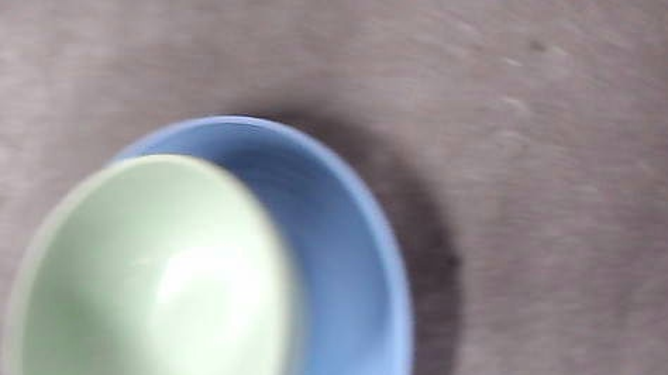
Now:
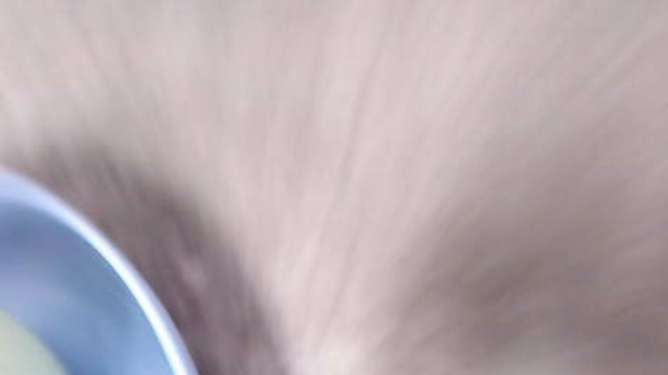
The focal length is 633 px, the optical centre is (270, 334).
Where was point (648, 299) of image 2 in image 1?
[369, 94]
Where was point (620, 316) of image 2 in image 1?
[358, 106]
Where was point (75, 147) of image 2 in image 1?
[88, 86]
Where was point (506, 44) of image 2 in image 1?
out of view
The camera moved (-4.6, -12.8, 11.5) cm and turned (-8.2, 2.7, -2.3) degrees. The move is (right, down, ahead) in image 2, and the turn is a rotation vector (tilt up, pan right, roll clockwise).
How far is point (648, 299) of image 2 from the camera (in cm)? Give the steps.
Match in image 1: (369, 94)
Lens distortion: small
Without the rotation = (369, 94) rotated by (8.2, -2.7, 2.3) degrees = (356, -10)
Parallax in y = -10 - 299 = -309 px
Pixels from centre = -10 - 334 = -344 px
Depth = (focal length * move down - pixels from centre * move ahead) / parallax = (633 * (-12.8) - (-344) * 11.5) / (-309) = (-8102.4 - (-3956)) / (-309) = -4146.4 / (-309) = 13.4 cm
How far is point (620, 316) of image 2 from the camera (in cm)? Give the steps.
Match in image 1: (358, 106)
Lens distortion: small
Without the rotation = (358, 106) rotated by (8.2, -2.7, 2.3) degrees = (344, 3)
Parallax in y = 3 - 316 = -313 px
Pixels from centre = 3 - 334 = -331 px
Depth = (focal length * move down - pixels from centre * move ahead) / parallax = (633 * (-12.8) - (-331) * 11.5) / (-313) = (-8102.4 - (-3806.5)) / (-313) = -4295.9 / (-313) = 13.7 cm
